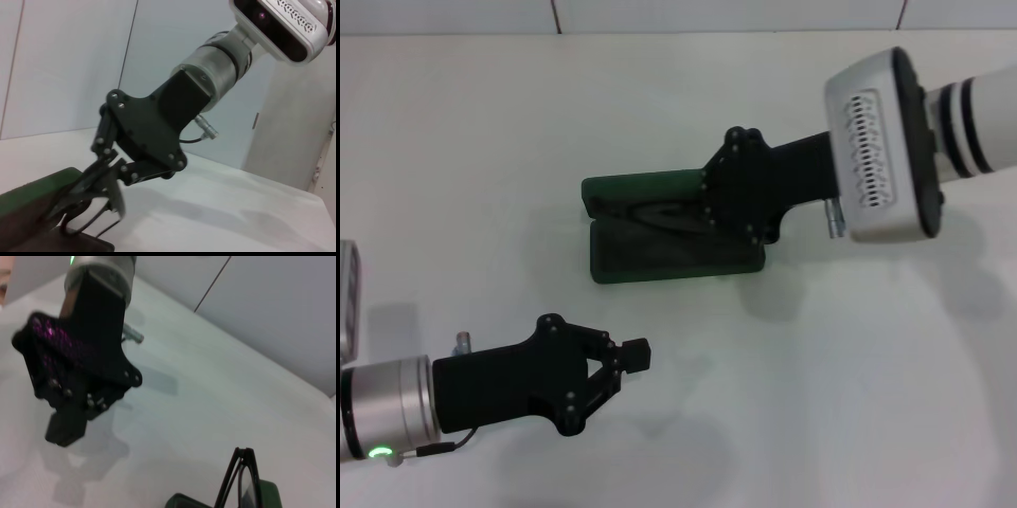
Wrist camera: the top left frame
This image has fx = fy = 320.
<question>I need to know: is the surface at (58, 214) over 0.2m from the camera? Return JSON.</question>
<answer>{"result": true}</answer>
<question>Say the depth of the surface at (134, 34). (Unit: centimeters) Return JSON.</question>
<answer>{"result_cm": 89.2}</answer>
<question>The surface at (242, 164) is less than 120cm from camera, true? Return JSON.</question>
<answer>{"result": true}</answer>
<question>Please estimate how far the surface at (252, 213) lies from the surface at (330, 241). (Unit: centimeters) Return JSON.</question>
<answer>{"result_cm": 12.2}</answer>
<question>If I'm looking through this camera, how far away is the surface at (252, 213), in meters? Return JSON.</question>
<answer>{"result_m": 0.534}</answer>
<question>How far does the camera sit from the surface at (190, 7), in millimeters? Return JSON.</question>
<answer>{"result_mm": 839}</answer>
